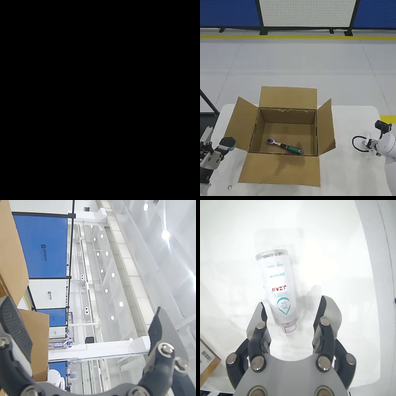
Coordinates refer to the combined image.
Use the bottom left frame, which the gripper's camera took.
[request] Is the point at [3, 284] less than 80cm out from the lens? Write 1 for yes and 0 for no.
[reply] 1
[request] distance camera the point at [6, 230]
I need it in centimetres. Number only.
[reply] 33.0
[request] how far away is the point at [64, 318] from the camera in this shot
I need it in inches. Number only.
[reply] 199.5
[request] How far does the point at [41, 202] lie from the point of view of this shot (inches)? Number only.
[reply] 78.3
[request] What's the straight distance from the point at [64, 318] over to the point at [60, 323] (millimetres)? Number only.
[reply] 497
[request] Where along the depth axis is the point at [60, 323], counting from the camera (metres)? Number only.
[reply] 5.399
